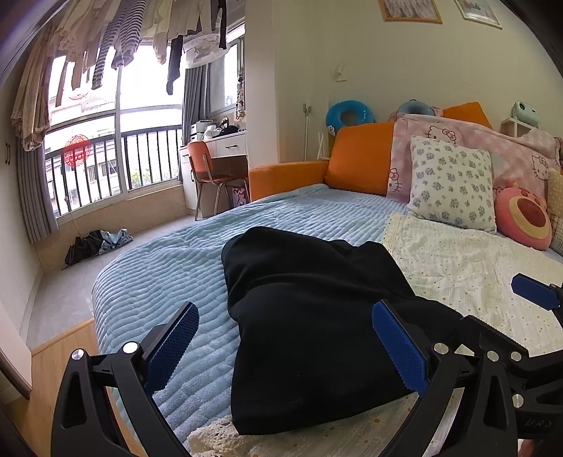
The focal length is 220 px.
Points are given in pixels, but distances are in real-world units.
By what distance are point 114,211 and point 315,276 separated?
7.439ft

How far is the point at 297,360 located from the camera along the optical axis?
184 millimetres

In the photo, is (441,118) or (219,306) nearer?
(219,306)

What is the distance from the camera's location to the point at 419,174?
0.694 m

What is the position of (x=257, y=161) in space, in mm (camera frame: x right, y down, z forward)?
(-171, -536, 1356)

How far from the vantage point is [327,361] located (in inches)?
7.08

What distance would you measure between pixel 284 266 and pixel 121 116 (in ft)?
8.102

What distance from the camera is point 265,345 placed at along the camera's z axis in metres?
0.195

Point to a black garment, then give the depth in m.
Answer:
[310, 316], 0.227 m

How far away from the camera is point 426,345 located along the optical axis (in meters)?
0.072

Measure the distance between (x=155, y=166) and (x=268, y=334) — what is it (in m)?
2.568

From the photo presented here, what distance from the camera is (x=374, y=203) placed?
2.772ft

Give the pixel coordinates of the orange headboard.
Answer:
(359,158)

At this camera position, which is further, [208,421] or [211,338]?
[211,338]

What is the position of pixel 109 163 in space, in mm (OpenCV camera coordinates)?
(-1825, -824, 1601)

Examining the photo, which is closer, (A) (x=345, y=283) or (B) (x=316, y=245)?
(A) (x=345, y=283)

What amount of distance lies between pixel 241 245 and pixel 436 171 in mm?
753

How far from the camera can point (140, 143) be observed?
1.822m

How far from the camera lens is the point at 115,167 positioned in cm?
167.4

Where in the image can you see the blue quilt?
(169, 267)

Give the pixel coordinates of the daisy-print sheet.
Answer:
(475, 267)
